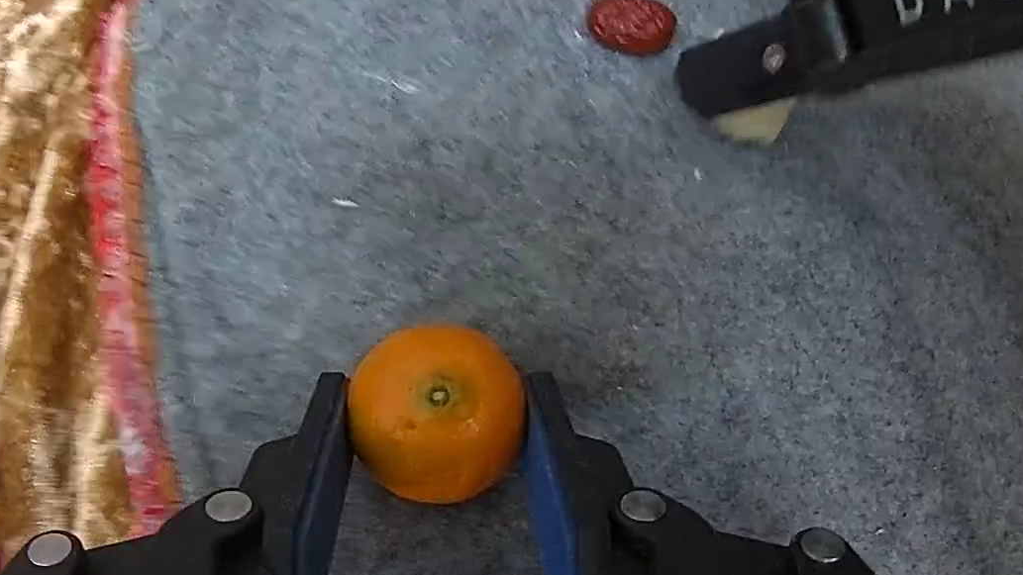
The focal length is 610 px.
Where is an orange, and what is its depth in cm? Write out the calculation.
Position in the image: (434, 399)
Edges: (348, 414), (524, 414)
Size in pixels = 524 − 348 = 176 px
Actual size ≈ 3.1 cm
Distance = focal length × actual size / size in pixels = 610 × 3.1 / 176 = 10.7 cm
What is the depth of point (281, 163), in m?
0.17
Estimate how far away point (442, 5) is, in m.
0.18
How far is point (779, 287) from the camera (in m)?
0.13
